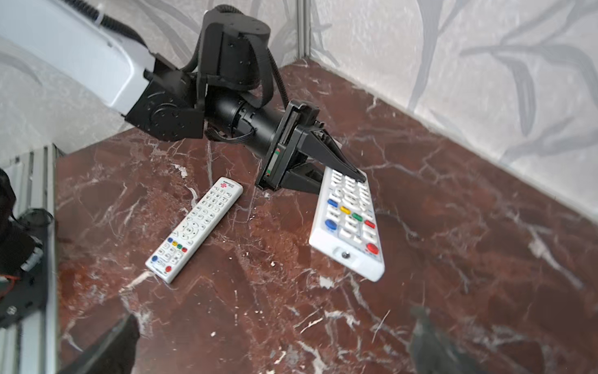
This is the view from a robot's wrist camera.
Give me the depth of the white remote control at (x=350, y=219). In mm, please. 208 mm.
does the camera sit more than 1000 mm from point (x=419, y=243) No.
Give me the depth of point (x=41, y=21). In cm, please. 19.4 cm.
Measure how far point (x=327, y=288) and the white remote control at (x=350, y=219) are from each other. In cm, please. 20.2 cm.
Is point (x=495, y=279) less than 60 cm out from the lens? Yes.
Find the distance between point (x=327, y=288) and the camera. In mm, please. 381 mm.
